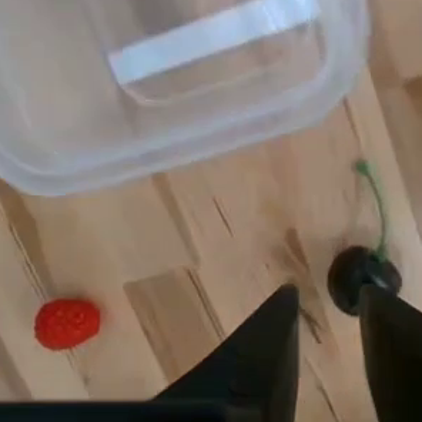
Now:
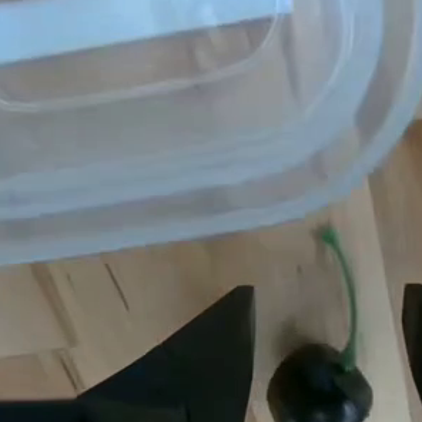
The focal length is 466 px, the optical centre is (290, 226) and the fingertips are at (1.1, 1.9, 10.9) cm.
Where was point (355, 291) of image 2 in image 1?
[383, 204]
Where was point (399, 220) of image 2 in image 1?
[411, 149]
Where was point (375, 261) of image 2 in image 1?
[396, 181]
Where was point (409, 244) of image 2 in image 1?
[420, 166]
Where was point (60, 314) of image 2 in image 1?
[185, 237]
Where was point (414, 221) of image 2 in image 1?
[421, 149]
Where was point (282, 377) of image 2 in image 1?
[336, 271]
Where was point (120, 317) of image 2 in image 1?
[227, 241]
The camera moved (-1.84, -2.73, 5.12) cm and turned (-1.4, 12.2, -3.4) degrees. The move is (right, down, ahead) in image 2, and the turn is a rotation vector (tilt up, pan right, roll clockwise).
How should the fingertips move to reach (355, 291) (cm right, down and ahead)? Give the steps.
Match in image 1: (383, 204)
Lens distortion: small
With the camera's turn undone = (383, 204) rotated by (1.4, -12.2, 3.4) degrees = (284, 196)
Shift in y = 196 - 291 = -95 px
Pixels from centre = 196 - 226 = -30 px
Depth = (focal length * move down - pixels from centre * move ahead) / shift = (466 * (-2.73) - (-30) * 5.12) / (-95) = (-1272.18 - (-153.6)) / (-95) = -1118.58 / (-95) = 11.8 cm
Right of the camera = (x - centre x) * depth / focal length = (355 - 290) * 11.8 / 466 = 1.6 cm
Down from the camera = (y - centre y) * depth / focal length = (291 - 226) * 11.8 / 466 = 1.6 cm
Offset = (right, down, depth) - fingertips = (1.6, 1.6, 11.8) - (1.1, 1.9, 10.9) = (0.5, -0.3, 0.9) cm
Is that point where the fingertips would close? maybe
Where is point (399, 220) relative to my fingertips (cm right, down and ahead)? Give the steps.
Match in image 1: (411, 149)
Lens distortion: small
With the camera's turn undone = (411, 149) rotated by (1.4, -12.2, 3.4) degrees = (314, 144)
Shift in x = 314 - 399 = -85 px
Pixels from centre = 314 - 290 = 24 px
Depth = (focal length * move right - pixels from centre * move ahead) / shift = (466 * (-1.84) - 24 * 5.12) / (-85) = (-857.44 - 122.88) / (-85) = -980.32 / (-85) = 11.5 cm
Right of the camera = (x - centre x) * depth / focal length = (399 - 290) * 11.5 / 466 = 2.7 cm
Down from the camera = (y - centre y) * depth / focal length = (220 - 226) * 11.5 / 466 = -0.1 cm
Offset = (right, down, depth) - fingertips = (2.7, -0.1, 11.5) - (1.1, 1.9, 10.9) = (1.6, -2.0, 0.6) cm
Is that point where the fingertips would close? maybe
